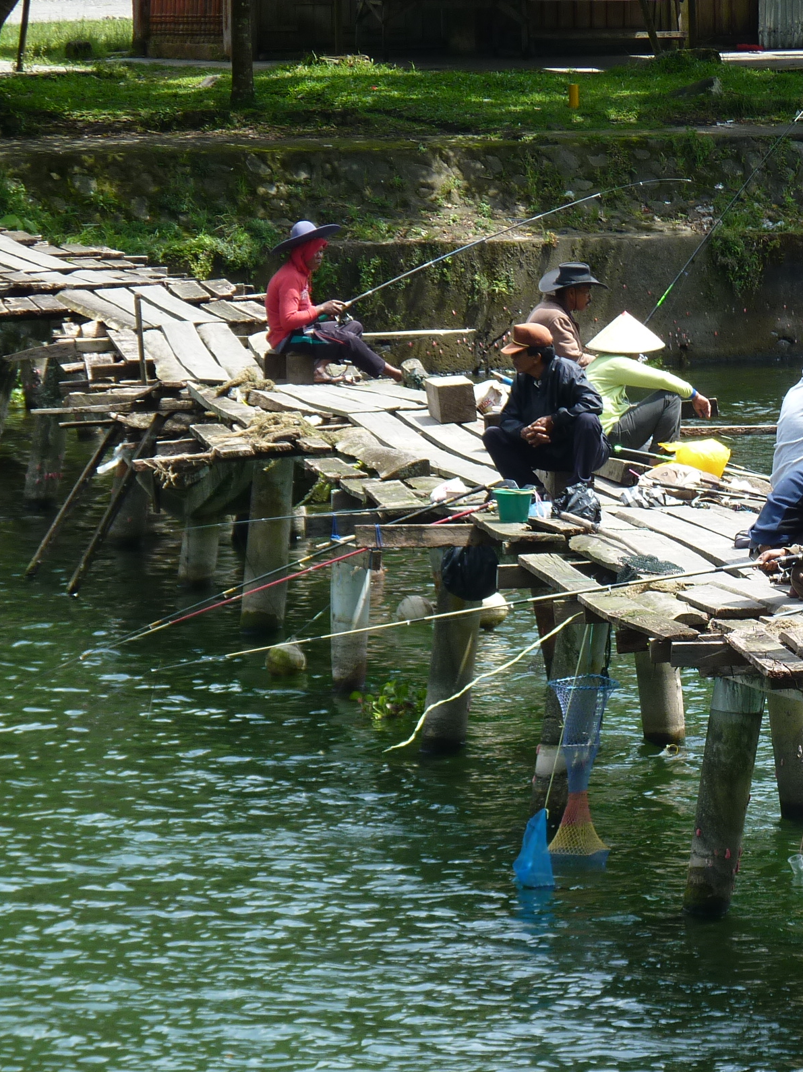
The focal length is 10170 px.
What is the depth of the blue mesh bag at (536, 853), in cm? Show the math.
Endpoints: (539, 809), (549, 890)
True size ~ 32.6 cm
Apparent size = sqrt((549 - 539)**2 + (890 - 809)**2) = 82 px
Depth = focal length * true size / apparent size = 10170 * 32.6 / 82 = 4043.2 cm
